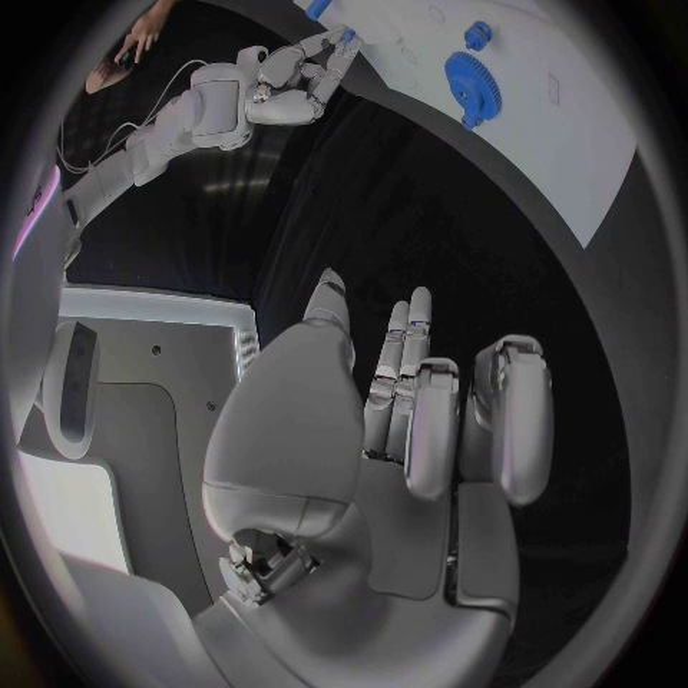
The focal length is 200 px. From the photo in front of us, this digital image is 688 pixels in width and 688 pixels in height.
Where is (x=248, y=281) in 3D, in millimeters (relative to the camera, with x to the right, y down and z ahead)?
(-888, -452, 1594)

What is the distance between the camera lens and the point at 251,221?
121.9 cm

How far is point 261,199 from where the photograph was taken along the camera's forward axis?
44.77 inches

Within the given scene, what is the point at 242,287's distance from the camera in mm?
1611

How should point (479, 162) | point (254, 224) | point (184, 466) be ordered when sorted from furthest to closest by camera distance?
point (254, 224) → point (184, 466) → point (479, 162)

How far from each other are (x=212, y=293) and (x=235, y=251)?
428 mm

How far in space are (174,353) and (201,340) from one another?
0.772ft

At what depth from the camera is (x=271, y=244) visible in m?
1.361

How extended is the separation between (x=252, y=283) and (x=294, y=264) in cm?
77.5

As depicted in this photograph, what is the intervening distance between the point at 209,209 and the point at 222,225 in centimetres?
14.1

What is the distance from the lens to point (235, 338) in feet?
4.759

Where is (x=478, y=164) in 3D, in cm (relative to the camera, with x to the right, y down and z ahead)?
(21.8, -23.7, 21.8)

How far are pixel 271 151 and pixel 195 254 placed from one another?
2.770ft

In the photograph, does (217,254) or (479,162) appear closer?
(479,162)

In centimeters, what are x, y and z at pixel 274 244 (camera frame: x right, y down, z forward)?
(-53.6, -59.8, 131.7)

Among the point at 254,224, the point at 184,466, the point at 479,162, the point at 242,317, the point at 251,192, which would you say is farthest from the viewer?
the point at 242,317

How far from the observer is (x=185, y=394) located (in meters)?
1.031

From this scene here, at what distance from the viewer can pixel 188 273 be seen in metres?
1.226

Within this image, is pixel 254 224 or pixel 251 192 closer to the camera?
pixel 251 192

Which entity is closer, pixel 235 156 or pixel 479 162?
pixel 479 162

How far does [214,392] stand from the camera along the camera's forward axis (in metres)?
1.160

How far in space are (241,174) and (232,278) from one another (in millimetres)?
753

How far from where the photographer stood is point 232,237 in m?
1.234
